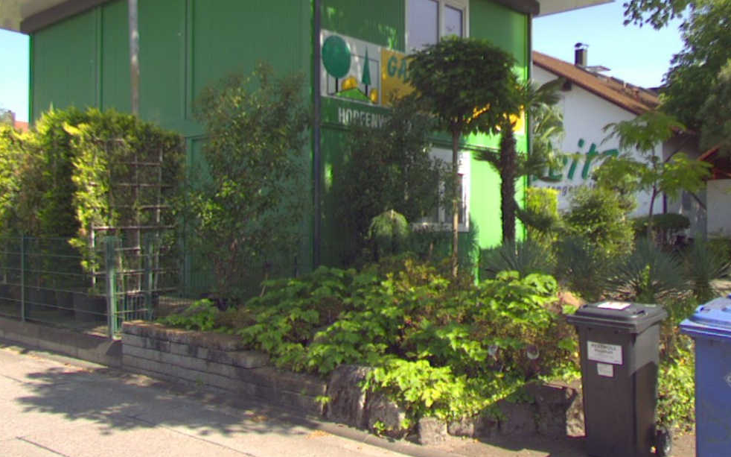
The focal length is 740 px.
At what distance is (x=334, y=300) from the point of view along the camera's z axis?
7.16 meters

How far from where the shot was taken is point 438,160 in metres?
10.2

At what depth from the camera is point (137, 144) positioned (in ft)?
28.6

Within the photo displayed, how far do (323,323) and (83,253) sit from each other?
12.8ft

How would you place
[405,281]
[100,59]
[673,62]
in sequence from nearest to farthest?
[405,281], [100,59], [673,62]

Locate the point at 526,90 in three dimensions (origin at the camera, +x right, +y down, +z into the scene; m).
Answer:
(2.36, -1.96, 10.86)

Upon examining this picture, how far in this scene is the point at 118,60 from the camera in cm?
1379

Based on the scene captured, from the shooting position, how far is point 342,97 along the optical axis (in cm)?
1081

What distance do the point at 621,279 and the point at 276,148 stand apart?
156 inches

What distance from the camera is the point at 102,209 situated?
8447 millimetres

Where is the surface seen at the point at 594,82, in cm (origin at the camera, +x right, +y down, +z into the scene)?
(1023, -633, 3305)

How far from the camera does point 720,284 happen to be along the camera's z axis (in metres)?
8.08

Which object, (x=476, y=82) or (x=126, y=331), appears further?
(x=476, y=82)

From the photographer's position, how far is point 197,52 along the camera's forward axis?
12082 mm

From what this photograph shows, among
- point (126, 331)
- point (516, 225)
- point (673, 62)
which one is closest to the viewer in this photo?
point (126, 331)

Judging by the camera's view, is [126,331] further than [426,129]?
No

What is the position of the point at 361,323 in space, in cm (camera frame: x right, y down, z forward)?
(-4, 88, 715)

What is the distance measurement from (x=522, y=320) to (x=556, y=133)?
36.5ft

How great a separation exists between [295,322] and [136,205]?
9.95 feet

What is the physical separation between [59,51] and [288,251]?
9515mm

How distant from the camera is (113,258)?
8004 mm

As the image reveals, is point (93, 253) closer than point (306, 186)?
Yes

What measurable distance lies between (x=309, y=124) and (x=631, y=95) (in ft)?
97.5
